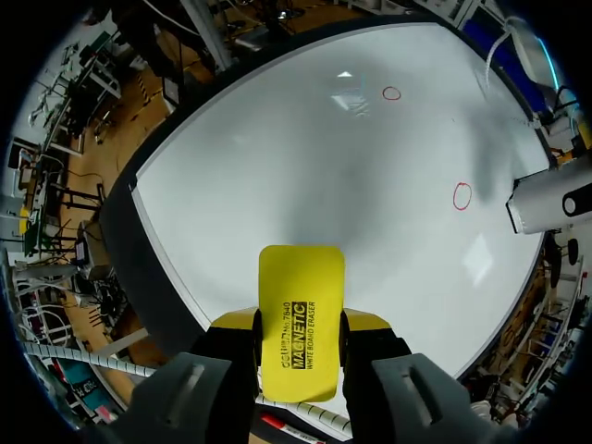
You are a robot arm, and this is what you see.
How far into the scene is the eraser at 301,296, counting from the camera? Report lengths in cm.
~9.7 cm
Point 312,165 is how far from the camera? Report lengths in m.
~0.202 m
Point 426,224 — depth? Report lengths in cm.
~19.0 cm
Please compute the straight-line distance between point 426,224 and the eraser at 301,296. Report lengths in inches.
~6.9 in
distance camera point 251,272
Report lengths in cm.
~20.0 cm
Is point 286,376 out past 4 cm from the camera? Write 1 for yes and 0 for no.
1
